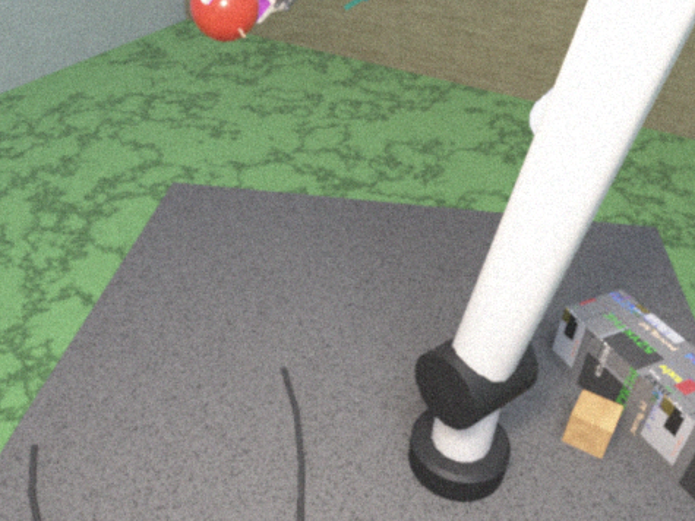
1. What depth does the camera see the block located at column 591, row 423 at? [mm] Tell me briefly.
615mm.
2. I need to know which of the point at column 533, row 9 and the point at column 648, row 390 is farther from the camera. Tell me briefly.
The point at column 533, row 9 is deeper.
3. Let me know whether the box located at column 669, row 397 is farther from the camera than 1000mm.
no
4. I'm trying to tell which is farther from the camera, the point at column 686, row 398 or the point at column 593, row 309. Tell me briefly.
Farther: the point at column 593, row 309
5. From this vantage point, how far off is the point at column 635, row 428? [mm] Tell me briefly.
Roughly 639mm.
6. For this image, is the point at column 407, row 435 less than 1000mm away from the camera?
yes
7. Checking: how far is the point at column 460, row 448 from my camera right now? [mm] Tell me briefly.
The point at column 460, row 448 sits about 568mm away.
